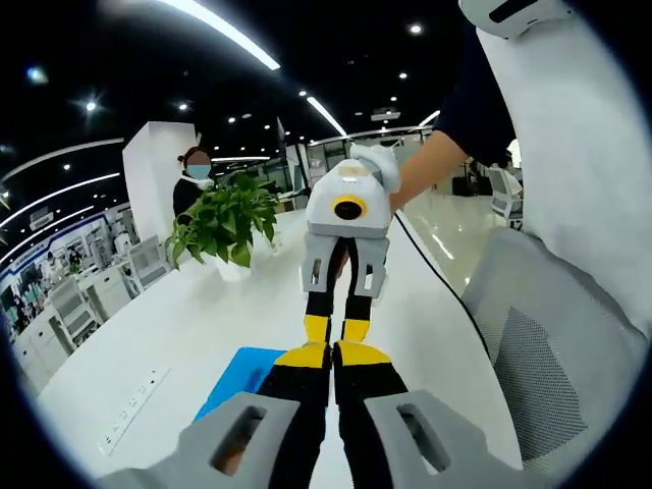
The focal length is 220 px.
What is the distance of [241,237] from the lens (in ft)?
1.90

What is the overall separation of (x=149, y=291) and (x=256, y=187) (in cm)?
70.8

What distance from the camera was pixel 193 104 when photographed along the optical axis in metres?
2.44

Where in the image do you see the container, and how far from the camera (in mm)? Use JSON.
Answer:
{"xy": [240, 375], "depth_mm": 262}

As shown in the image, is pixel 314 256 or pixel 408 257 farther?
pixel 408 257

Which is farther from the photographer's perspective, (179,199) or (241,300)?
(179,199)

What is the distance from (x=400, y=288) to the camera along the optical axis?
1.497 feet

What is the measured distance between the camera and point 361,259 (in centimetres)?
20.0

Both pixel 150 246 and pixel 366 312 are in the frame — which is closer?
pixel 366 312

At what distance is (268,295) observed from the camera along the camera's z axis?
53.9 cm

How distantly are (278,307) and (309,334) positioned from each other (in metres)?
0.34

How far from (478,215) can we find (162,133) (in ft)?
18.72

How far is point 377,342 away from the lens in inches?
12.71

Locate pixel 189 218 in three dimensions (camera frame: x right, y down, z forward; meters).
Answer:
(-0.456, -0.086, 0.589)

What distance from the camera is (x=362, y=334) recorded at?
16.3 centimetres

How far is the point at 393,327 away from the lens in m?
0.35

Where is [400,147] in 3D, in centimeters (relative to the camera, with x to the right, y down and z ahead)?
(195.5, -271.3, 531.6)

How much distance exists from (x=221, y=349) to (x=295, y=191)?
1825 millimetres
